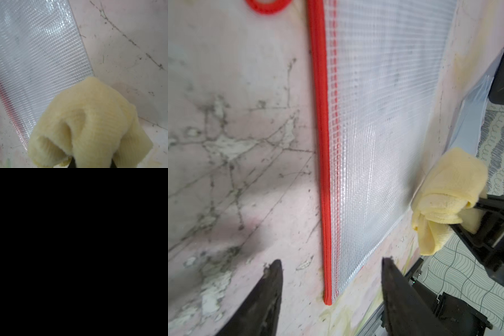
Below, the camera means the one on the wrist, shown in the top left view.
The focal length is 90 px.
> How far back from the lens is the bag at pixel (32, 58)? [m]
0.134m.
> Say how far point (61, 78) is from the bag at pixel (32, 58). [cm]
5.0cm.
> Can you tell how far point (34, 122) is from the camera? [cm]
16.7cm.
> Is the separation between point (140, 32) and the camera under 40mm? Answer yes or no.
No.
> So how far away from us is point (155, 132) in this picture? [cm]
9.9cm.
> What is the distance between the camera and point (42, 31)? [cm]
11.9cm.
